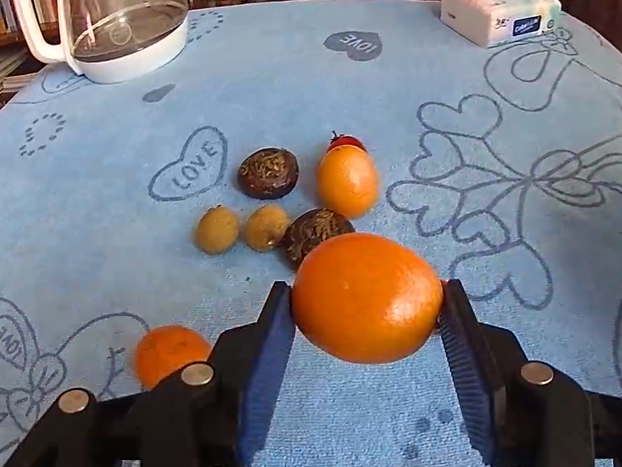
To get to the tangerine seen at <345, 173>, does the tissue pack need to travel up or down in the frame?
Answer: down
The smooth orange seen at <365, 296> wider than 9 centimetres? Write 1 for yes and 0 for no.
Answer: 0
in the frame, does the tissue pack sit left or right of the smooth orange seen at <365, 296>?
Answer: right
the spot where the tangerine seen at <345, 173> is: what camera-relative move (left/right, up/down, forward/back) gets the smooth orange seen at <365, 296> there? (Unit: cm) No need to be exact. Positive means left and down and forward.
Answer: [1, -3, 15]
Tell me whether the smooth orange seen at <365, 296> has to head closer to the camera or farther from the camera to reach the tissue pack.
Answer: farther
